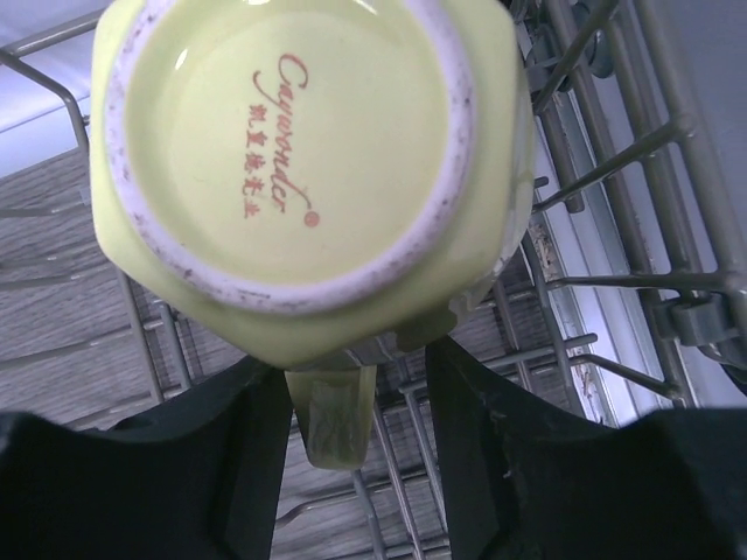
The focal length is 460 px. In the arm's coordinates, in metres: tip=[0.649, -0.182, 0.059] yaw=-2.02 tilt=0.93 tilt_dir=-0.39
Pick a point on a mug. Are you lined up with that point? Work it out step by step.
Mug: pixel (312, 174)
Where the gripper would land if lowered vertically: (360, 340)
Error right in the image ~ 0.002 m
Error up in the image ~ 0.028 m
Image right, in the arm's axes = (cos(yaw), sin(yaw)) = (cos(-2.02), sin(-2.02)) = (-0.434, -0.901)
Image up, in the arm's axes = (-sin(yaw), cos(yaw)) = (0.901, -0.434)
Move = error right * image right + error up * image up = 0.002 * (-0.434, -0.901) + 0.028 * (0.901, -0.434) = (0.024, -0.014) m
New position = tip + move = (0.649, -0.182) + (0.024, -0.014) = (0.673, -0.196) m
Length of the move = sqrt(0.024**2 + (-0.014)**2) = 0.028 m
Lined up (within 0.02 m)? 0.028 >= 0.02, so no
